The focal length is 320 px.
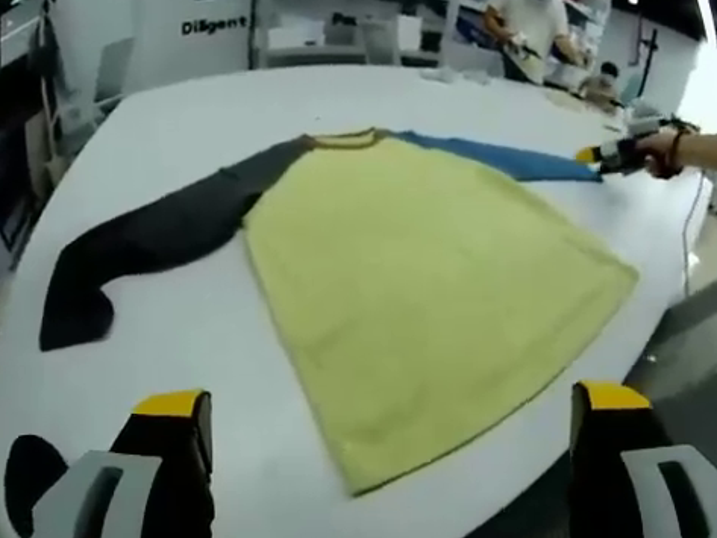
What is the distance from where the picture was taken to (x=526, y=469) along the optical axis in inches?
5.89

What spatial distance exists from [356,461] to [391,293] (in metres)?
0.13

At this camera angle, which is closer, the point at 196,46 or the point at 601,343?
the point at 601,343

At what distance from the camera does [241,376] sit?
19.1 cm

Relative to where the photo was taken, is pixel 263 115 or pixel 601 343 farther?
pixel 263 115

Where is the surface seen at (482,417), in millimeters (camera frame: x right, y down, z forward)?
(76, 96, 177)

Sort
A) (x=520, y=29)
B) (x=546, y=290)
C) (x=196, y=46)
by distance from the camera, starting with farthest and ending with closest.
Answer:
1. (x=196, y=46)
2. (x=520, y=29)
3. (x=546, y=290)

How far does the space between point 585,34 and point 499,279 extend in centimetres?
517.3

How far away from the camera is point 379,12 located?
7.401 ft

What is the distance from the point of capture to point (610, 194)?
0.44m

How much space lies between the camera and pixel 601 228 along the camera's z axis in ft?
1.16

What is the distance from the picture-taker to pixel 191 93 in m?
0.69

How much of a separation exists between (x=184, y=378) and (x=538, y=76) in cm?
198.1

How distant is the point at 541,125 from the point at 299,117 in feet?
2.10

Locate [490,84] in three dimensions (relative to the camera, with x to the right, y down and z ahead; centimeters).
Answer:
(54.8, -78.0, 111.6)

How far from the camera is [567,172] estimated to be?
0.47 meters

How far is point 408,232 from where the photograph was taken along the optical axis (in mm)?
305

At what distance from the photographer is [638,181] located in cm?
53.3

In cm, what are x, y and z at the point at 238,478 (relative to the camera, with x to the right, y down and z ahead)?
(-6.9, 11.8, 14.4)

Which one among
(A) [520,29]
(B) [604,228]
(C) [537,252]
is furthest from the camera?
(A) [520,29]

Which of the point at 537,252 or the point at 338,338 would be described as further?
the point at 537,252

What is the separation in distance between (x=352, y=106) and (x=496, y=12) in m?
1.51

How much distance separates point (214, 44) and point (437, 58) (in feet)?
5.96
